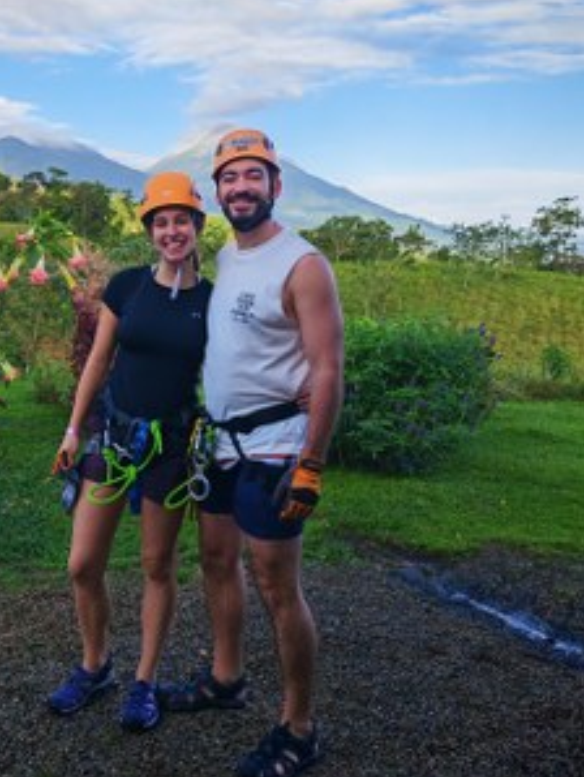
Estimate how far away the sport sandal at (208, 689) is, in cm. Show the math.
Opposite edges: (158, 694), (246, 685)
Real span across the line of sight: about 29.8 cm
Apparent span = sqrt((246 - 158)^2 + (694 - 685)^2) = 88 px
Focal length: about 870 px
Depth = focal length * real span / apparent span = 870 * 29.8 / 88 = 294.6 cm
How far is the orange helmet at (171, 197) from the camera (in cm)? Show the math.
Opposite edges: (138, 210), (204, 210)
Real span across the line of sight: about 20.0 cm
Apparent span = 204 - 138 = 66 px
Depth = focal length * real span / apparent span = 870 * 20.0 / 66 = 263.6 cm
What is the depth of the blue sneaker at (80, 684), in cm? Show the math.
Opposite edges: (48, 708), (112, 665)
Real span across the line of sight: about 26.2 cm
Apparent span = sqrt((112 - 48)^2 + (708 - 665)^2) = 77 px
Depth = focal length * real span / apparent span = 870 * 26.2 / 77 = 296.0 cm
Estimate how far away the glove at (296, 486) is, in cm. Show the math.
Opposite edges: (300, 459), (300, 520)
Real span across the line of sight: about 17.8 cm
Apparent span = 520 - 459 = 61 px
Depth = focal length * real span / apparent span = 870 * 17.8 / 61 = 253.9 cm
